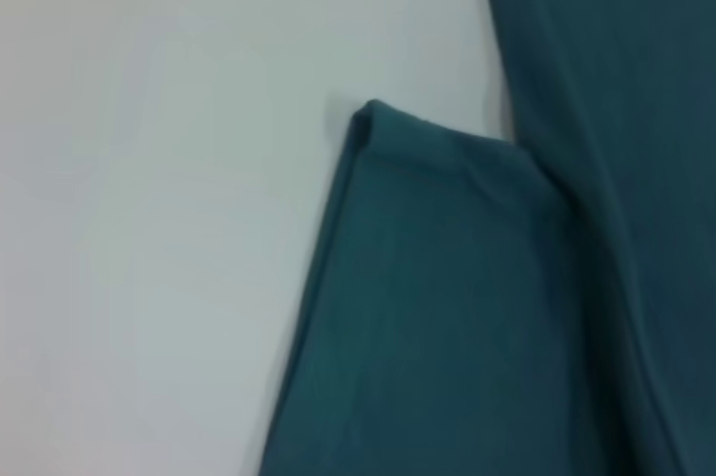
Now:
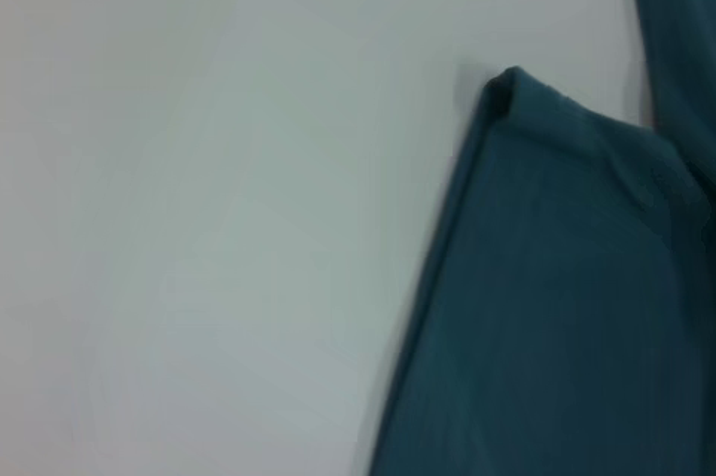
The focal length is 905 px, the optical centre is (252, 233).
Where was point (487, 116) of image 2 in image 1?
[355, 145]
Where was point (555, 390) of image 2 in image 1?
[425, 384]
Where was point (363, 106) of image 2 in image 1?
[241, 149]
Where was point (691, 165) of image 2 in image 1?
[546, 169]
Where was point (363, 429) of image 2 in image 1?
[250, 437]
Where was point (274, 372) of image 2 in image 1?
[166, 396]
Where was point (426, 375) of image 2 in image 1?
[305, 384]
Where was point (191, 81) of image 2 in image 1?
[79, 145]
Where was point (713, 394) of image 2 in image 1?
[574, 373]
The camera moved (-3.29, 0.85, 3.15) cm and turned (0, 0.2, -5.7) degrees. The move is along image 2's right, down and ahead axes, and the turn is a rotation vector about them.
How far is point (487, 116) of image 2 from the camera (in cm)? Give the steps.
Same point in image 1: (355, 145)
Lens distortion: small
With the camera's turn undone = (355, 145) rotated by (0, -0.2, 5.7) degrees = (360, 156)
Parallax in x = 360 - 487 = -127 px
Pixels from centre = 360 - 252 = 108 px
Depth = (focal length × move right - pixels from centre × move ahead) / parallax = (905 × (-3.29) - 108 × 3.15) / (-127) = (-2977.45 - 340.2) / (-127) = -3317.65 / (-127) = 26.1 cm
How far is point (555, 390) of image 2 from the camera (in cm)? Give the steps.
Same point in image 1: (425, 384)
Lens distortion: small
With the camera's turn undone = (425, 384) rotated by (0, -0.2, 5.7) degrees = (406, 400)
Parallax in x = 406 - 555 = -149 px
Pixels from centre = 406 - 252 = 154 px
Depth = (focal length × move right - pixels from centre × move ahead) / parallax = (905 × (-3.29) - 154 × 3.15) / (-149) = (-2977.45 - 485.1) / (-149) = -3462.55 / (-149) = 23.2 cm
